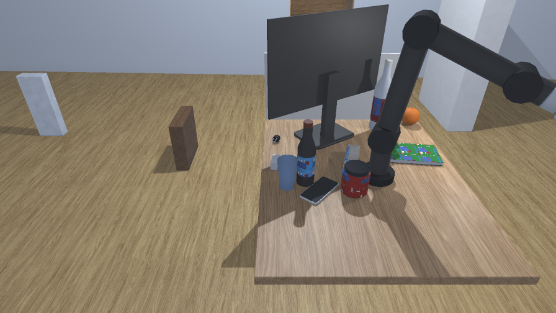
Is it the bottle near (x=380, y=94) or the spot at pixel (x=283, y=187) that's farther from the camera? Answer: The bottle near (x=380, y=94)
is the phone near (x=319, y=190) closer than 3 m to the camera
True or false? Answer: True
the spot at pixel (x=371, y=145) further than 0.5 m from cam
True or false? Answer: True
The monitor near (x=323, y=64) is less than 2 m from camera, true? True or false? Answer: True
Distance of the spot at pixel (x=500, y=64) from the lens? Answer: Approx. 0.90 m
